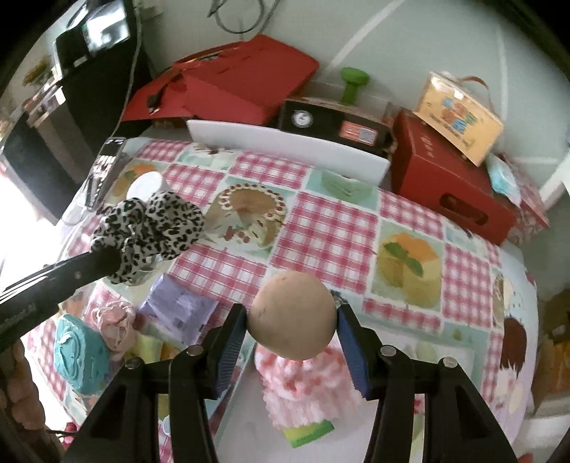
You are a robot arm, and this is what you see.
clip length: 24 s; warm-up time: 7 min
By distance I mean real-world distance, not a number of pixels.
Question: Measure point (271, 363) to point (294, 151), straight line.
Answer: 32.6 centimeters

Question: What's the distance to the beige foam ball near (292, 315) from the camera position?
Answer: 10.7 centimeters

Question: how far apart the beige foam ball near (292, 315) and point (258, 68)
Answer: 45.5 centimeters

Question: I need the actual distance from point (258, 355) to point (246, 388), not the on-screen one.
Answer: 5.1 centimeters

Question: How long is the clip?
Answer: The clip is 24 s long.

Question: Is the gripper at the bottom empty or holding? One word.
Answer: Holding

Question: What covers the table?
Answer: A patterned, checkered tablecloth

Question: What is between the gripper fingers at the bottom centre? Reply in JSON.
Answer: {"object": "beige ball"}

